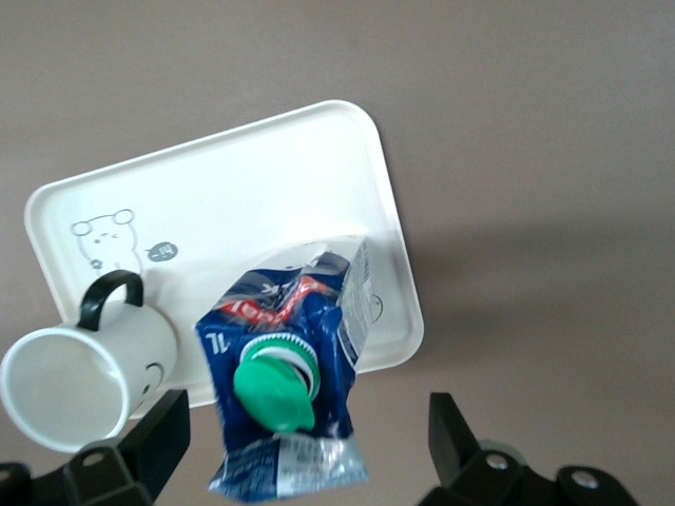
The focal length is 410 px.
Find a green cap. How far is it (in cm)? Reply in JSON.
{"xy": [277, 371], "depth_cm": 14.1}
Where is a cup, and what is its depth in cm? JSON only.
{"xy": [76, 376], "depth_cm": 33.5}
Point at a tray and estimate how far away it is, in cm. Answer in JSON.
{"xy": [186, 215], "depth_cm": 34.7}
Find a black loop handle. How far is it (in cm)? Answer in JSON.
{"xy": [113, 279], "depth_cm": 30.7}
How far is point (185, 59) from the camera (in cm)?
32.4
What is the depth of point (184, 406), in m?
0.146
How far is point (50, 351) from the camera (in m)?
0.315
